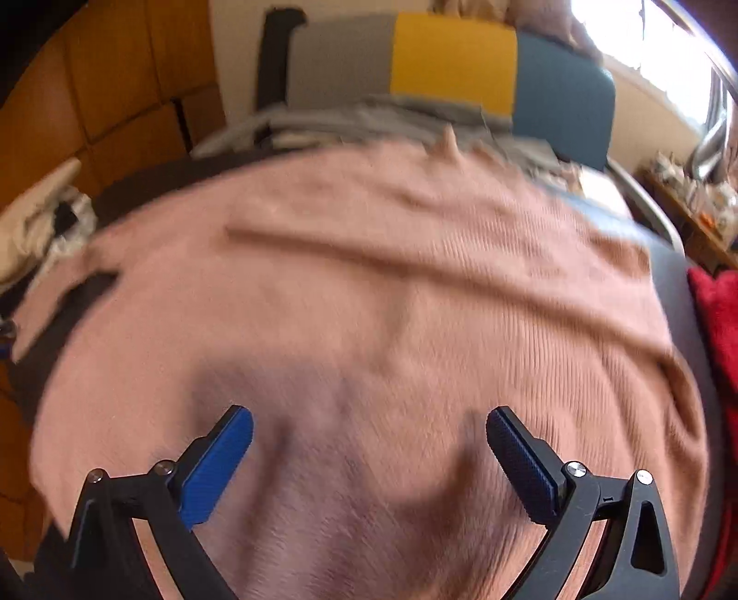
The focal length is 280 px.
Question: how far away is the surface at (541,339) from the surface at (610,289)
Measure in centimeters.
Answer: 10.5 cm

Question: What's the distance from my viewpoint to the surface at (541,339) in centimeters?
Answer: 14.3 cm

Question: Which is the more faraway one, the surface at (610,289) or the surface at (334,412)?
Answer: the surface at (610,289)

